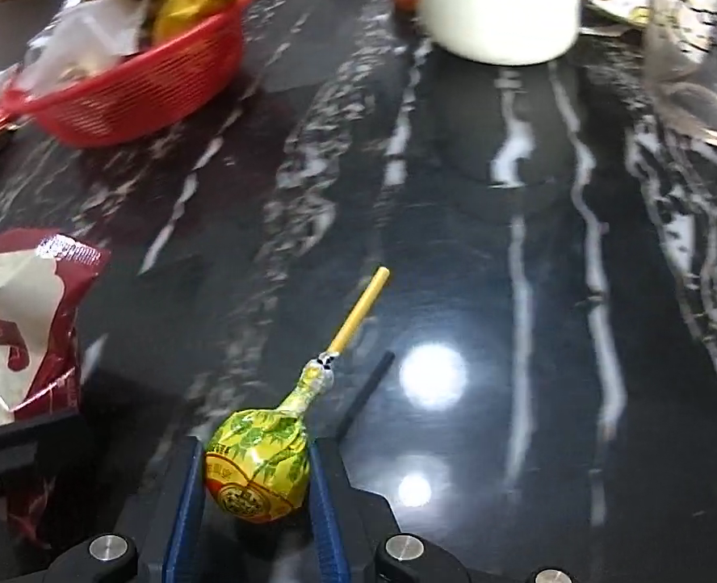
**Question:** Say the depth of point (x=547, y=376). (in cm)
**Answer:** Maybe 14.4 centimeters.

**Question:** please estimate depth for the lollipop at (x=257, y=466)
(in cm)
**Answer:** About 10.4 centimeters.

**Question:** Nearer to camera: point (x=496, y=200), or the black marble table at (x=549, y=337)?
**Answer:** The black marble table at (x=549, y=337) sits closer.

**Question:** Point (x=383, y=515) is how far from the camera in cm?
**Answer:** 8.9 centimeters.

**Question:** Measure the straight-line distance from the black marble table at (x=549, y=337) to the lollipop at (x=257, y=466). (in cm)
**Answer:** About 9.9 centimeters apart.

